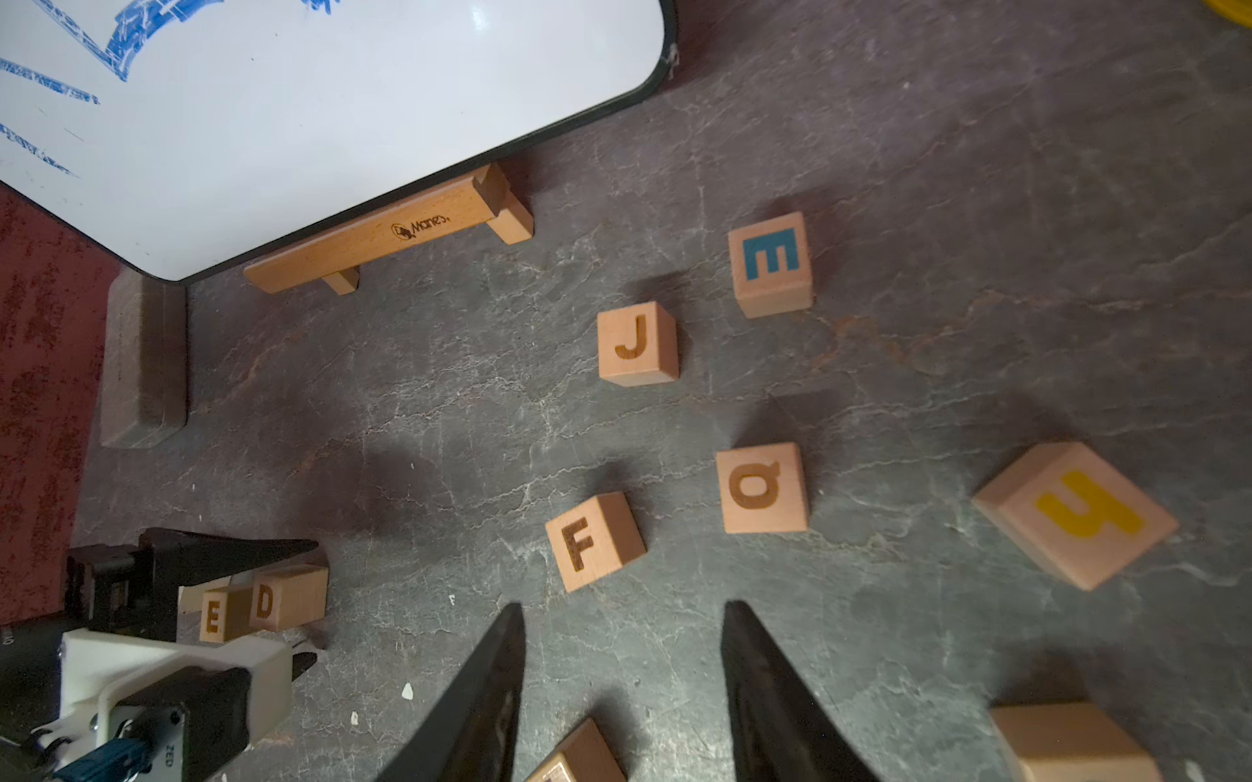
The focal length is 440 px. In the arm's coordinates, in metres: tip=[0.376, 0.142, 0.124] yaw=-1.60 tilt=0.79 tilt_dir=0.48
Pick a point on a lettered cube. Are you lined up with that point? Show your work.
Lettered cube: at (758, 474)
Where the gripper would land if it went straight down: (733, 555)
Error right in the image ≈ 0.017 m
Error up in the image ≈ 0.033 m
Image right, in the arm's axes = (cos(yaw), sin(yaw)) = (cos(-1.60), sin(-1.60)) = (-0.029, -1.000)
Image up, in the arm's axes = (-sin(yaw), cos(yaw)) = (1.000, -0.029)
Move = error right × image right + error up × image up = 0.017 × (-0.029, -1.000) + 0.033 × (1.000, -0.029) = (0.033, -0.018) m
Goal = tip + move = (0.376, 0.142) + (0.033, -0.018) = (0.409, 0.124) m
Distance to move = √(0.033² + (-0.018)²) = 0.038 m
Lined up (within 0.02 m)? 0.038 ≥ 0.02, so no
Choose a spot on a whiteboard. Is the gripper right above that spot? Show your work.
Whiteboard: at (202, 123)
Where the gripper would land if it went straight down: (733, 555)
Error right in the image ≈ -0.231 m
Error up in the image ≈ 0.193 m
Image right, in the arm's axes = (cos(yaw), sin(yaw)) = (cos(-1.60), sin(-1.60)) = (-0.029, -1.000)
Image up, in the arm's axes = (-sin(yaw), cos(yaw)) = (1.000, -0.029)
Move = error right × image right + error up × image up = -0.231 × (-0.029, -1.000) + 0.193 × (1.000, -0.029) = (0.200, 0.225) m
Goal = tip + move = (0.376, 0.142) + (0.200, 0.225) = (0.576, 0.367) m
Distance to move = √(0.200² + 0.225²) = 0.301 m
Lined up (within 0.02 m)? 0.301 ≥ 0.02, so no
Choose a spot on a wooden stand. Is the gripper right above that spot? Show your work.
Wooden stand: at (476, 199)
Where the gripper would land if it went straight down: (733, 555)
Error right in the image ≈ -0.100 m
Error up in the image ≈ 0.152 m
Image right, in the arm's axes = (cos(yaw), sin(yaw)) = (cos(-1.60), sin(-1.60)) = (-0.029, -1.000)
Image up, in the arm's axes = (-sin(yaw), cos(yaw)) = (1.000, -0.029)
Move = error right × image right + error up × image up = -0.100 × (-0.029, -1.000) + 0.152 × (1.000, -0.029) = (0.155, 0.096) m
Goal = tip + move = (0.376, 0.142) + (0.155, 0.096) = (0.531, 0.238) m
Distance to move = √(0.155² + 0.096²) = 0.182 m
Lined up (within 0.02 m)? 0.182 ≥ 0.02, so no
